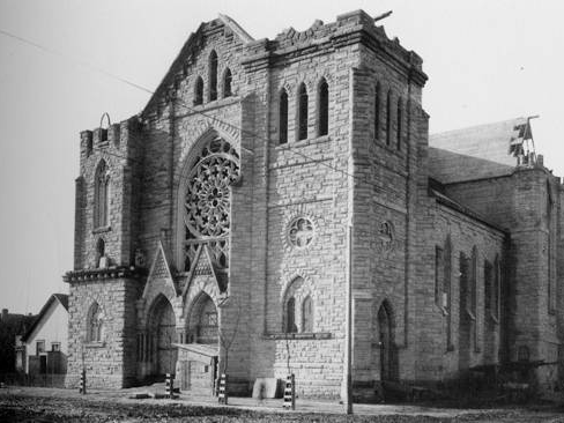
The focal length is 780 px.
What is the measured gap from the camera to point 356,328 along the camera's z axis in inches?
1097

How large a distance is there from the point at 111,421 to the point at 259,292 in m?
12.7

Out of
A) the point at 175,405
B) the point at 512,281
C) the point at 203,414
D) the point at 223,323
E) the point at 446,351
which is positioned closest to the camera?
the point at 203,414

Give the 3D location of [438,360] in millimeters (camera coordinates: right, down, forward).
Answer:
(6639, 6296, 32869)

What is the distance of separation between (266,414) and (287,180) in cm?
1167

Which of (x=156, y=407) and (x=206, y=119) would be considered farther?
(x=206, y=119)

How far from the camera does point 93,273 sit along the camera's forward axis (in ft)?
120

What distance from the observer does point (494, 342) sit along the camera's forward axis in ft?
141

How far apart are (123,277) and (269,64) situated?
1178 centimetres

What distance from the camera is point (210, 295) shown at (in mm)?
32538

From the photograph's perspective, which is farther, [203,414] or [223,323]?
[223,323]

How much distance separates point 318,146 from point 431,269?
7.52m

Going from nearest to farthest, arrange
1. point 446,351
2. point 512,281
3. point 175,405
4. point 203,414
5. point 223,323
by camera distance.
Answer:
point 203,414 < point 175,405 < point 223,323 < point 446,351 < point 512,281

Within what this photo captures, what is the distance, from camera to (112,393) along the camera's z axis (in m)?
32.7

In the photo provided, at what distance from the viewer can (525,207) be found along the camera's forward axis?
1774 inches

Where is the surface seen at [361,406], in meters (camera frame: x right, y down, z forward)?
(2.70, 6.63, 26.45)

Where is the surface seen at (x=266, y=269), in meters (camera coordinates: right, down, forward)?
(-0.63, 2.34, 31.29)

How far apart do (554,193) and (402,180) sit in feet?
66.9

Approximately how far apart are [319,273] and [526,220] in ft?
65.2

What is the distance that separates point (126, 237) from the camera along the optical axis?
36.0 metres

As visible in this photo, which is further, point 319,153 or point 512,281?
point 512,281

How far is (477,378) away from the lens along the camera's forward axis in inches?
1513

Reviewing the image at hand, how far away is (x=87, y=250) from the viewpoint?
37.7 metres
